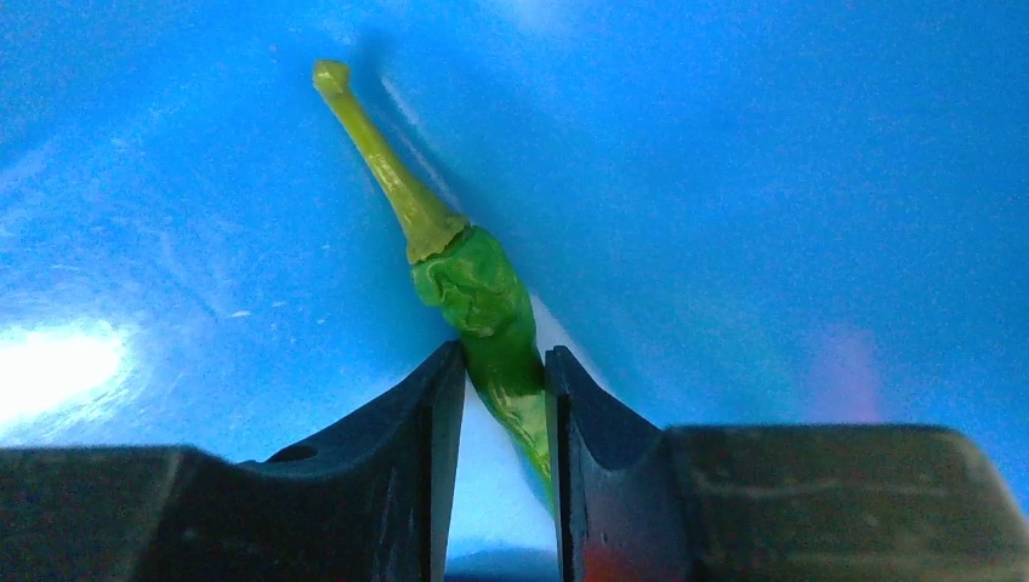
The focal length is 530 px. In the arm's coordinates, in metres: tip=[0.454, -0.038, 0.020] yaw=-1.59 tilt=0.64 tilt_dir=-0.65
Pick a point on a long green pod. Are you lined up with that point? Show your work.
Long green pod: pixel (483, 301)
Spot straight below the gripper: (503, 354)
Error right in the picture ≈ -0.007 m
Error up in the picture ≈ 0.021 m
Picture right, in the arm's axes = (cos(yaw), sin(yaw)) = (cos(-1.59), sin(-1.59)) = (-0.019, -1.000)
Picture up, in the arm's axes = (-sin(yaw), cos(yaw)) = (1.000, -0.019)
Move = error right × picture right + error up × picture up = -0.007 × (-0.019, -1.000) + 0.021 × (1.000, -0.019) = (0.021, 0.007) m
Target = tip + move = (0.454, -0.038) + (0.021, 0.007) = (0.475, -0.031) m
Distance to move = √(0.021² + 0.007²) = 0.022 m
Lined up (within 0.02 m)? 0.022 ≥ 0.02, so no
